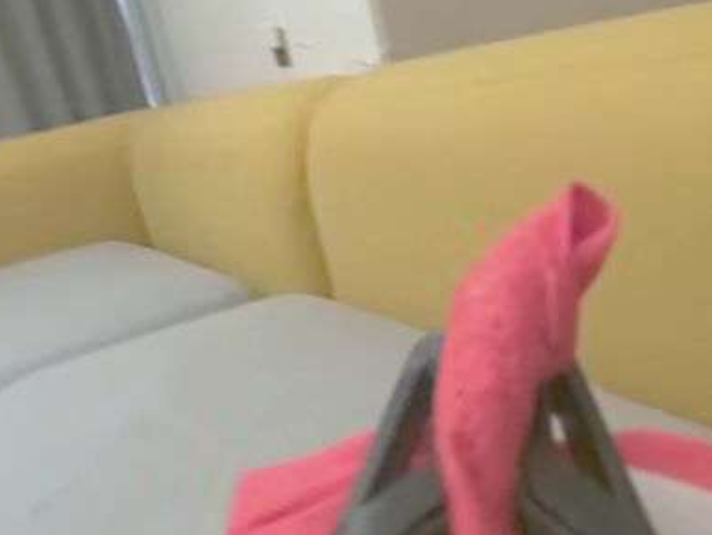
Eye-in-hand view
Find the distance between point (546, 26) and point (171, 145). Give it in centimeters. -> around 105.4 centimeters
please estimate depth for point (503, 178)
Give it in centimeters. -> around 99.4 centimeters
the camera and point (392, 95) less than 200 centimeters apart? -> yes
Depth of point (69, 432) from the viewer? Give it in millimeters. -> around 1072 millimeters
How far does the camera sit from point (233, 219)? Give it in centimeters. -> around 184.4 centimeters
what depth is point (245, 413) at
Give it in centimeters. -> around 96.4 centimeters
